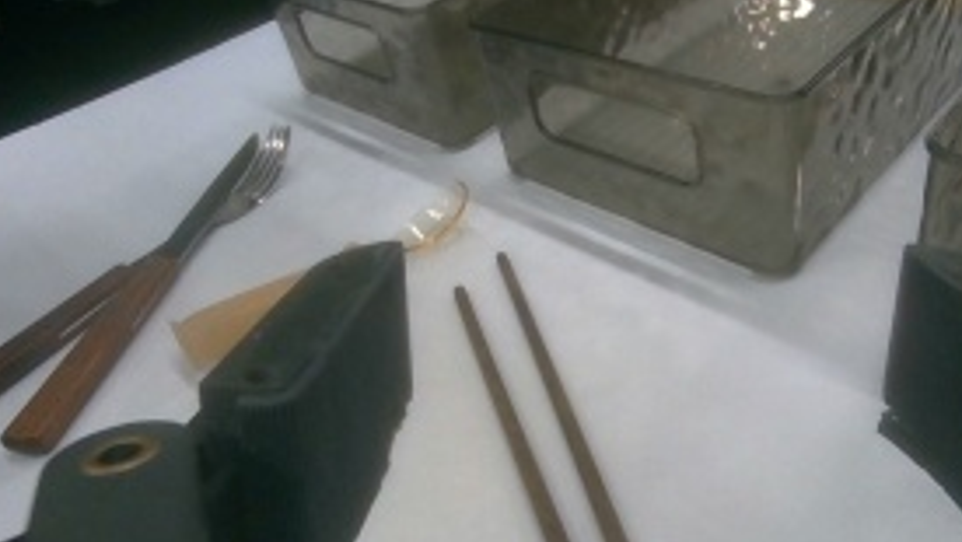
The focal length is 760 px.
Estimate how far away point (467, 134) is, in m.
0.39
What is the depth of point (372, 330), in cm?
8.3
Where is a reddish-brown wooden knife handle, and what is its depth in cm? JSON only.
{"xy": [43, 421], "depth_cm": 26.8}
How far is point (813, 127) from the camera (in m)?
0.25
